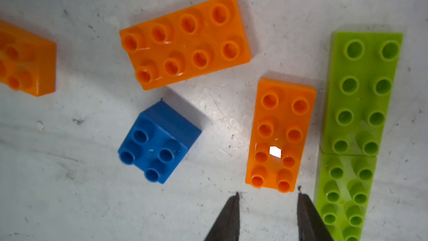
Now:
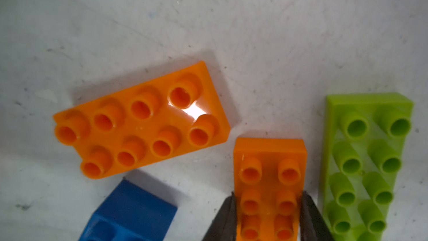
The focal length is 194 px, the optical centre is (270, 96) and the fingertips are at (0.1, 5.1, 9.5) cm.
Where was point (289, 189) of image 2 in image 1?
[298, 119]
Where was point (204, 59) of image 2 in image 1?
out of view
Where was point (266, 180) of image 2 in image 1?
[280, 109]
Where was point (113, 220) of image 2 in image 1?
[154, 120]
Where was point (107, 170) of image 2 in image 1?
[156, 78]
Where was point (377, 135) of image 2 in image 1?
[371, 59]
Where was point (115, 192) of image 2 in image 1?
[154, 106]
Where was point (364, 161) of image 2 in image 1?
[360, 82]
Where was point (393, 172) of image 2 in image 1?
[385, 94]
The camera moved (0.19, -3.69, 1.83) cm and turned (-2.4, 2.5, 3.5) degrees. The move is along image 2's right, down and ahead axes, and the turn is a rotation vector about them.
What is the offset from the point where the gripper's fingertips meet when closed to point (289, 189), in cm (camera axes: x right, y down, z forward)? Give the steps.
Match in image 1: (298, 119)
Lens distortion: small
Without the rotation = (298, 119) rotated by (2.4, -2.5, -3.5) degrees = (290, 109)
Shift in y = 109 - 189 = -80 px
Pixels from centre = 109 - 96 = 13 px
Depth = (focal length · move down - pixels from centre · move ahead) / shift = (194 · (-3.69) - 13 · 1.83) / (-80) = (-715.86 - 23.79) / (-80) = -739.65 / (-80) = 9.2 cm
Right of the camera ≈ 0.9 cm
Down from the camera ≈ 4.1 cm
Offset = (right, down, depth) - fingertips = (0.9, 4.1, 9.2) - (0.1, 5.1, 9.5) = (0.8, -1.0, -0.3) cm
Between the fingers? yes
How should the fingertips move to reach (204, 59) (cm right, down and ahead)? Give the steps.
Match in image 1: out of view, so can't triangulate
Estimated depth ≈ 7.8 cm
Right of the camera = (x - centre x) · depth / focal length = (204 - 270) · 7.8 / 194 = -2.7 cm
Down from the camera = (y - centre y) · depth / focal length = (59 - 96) · 7.8 / 194 = -1.5 cm
Offset = (right, down, depth) - fingertips = (-2.7, -1.5, 7.8) - (0.1, 5.1, 9.5) = (-2.8, -6.6, -1.7) cm
Between the fingers? no
